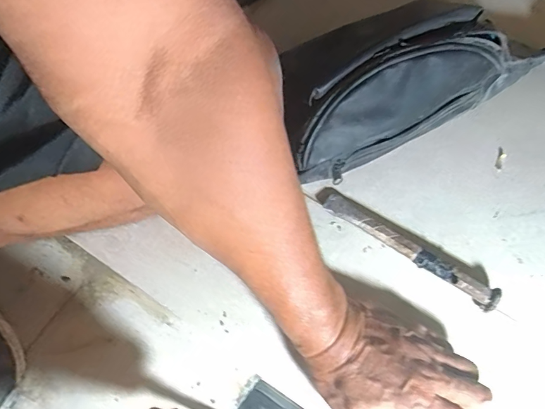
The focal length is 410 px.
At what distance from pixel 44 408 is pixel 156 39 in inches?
18.36

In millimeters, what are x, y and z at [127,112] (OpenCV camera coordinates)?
(-67, -43, 196)

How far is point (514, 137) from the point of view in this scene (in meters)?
0.450

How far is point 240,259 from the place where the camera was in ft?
0.868

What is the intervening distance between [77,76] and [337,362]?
26.4cm

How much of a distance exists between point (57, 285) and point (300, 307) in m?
0.367

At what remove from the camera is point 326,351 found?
1.059 ft

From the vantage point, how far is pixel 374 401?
0.998ft

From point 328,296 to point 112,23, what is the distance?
0.234 meters

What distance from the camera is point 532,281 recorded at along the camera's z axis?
0.393m

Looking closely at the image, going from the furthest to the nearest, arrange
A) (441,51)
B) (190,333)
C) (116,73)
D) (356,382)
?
1. (190,333)
2. (441,51)
3. (356,382)
4. (116,73)

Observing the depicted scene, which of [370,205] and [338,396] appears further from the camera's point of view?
[370,205]

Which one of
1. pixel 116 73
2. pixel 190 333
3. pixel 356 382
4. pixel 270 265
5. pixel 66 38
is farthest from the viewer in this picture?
pixel 190 333

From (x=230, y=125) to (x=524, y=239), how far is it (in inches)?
13.88

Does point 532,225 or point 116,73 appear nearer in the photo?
point 116,73

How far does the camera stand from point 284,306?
291mm

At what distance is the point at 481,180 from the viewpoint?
0.436 meters

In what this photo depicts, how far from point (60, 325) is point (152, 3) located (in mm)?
461

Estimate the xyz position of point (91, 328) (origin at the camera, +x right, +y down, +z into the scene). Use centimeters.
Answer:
(-21.4, 14.8, 50.3)

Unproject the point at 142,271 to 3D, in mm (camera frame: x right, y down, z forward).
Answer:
(-125, 65, 404)

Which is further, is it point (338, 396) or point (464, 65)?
point (464, 65)

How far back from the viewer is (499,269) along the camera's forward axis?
397 millimetres

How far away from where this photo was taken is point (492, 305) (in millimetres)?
365
